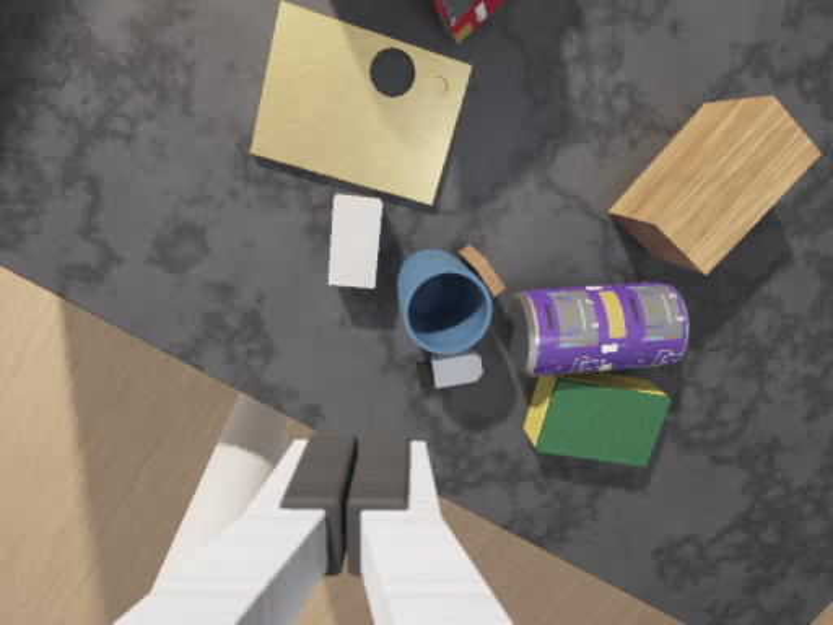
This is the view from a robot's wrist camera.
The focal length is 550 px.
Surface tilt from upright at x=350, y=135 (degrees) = 90
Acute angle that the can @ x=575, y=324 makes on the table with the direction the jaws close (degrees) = 3
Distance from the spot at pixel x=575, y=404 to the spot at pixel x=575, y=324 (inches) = 3.2
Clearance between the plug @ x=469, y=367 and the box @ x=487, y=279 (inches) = 2.4
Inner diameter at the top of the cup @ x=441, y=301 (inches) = 2.1
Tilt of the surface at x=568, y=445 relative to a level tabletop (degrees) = 0
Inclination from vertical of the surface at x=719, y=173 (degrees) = 90
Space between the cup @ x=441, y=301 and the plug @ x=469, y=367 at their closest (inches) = 1.3
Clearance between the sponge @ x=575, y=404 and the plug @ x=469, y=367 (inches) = 2.1
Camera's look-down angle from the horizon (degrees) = 72
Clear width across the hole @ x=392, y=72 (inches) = 1.3
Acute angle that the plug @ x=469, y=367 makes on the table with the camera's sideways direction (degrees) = 8
